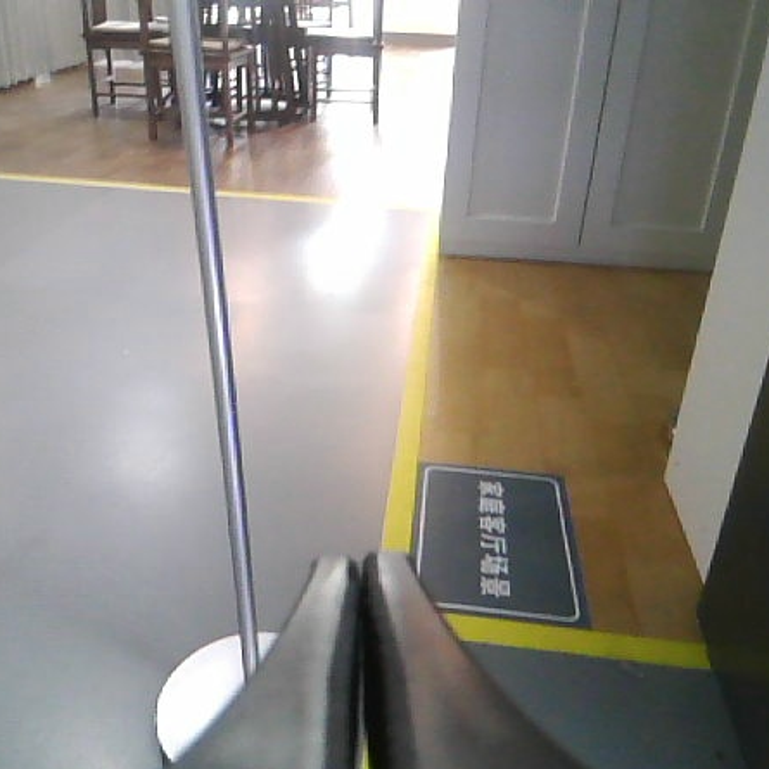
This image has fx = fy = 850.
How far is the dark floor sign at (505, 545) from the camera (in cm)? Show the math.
True span ≈ 30.0 cm
Opposite edges: (415, 536), (575, 552)
Span in the image = sqrt((575 - 415)^2 + (552 - 536)^2) = 161 px
Depth = focal length * true span / span in the image = 850 * 30.0 / 161 = 158.4 cm
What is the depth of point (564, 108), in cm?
283.5
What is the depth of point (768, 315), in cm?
134.0
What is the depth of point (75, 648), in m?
1.361
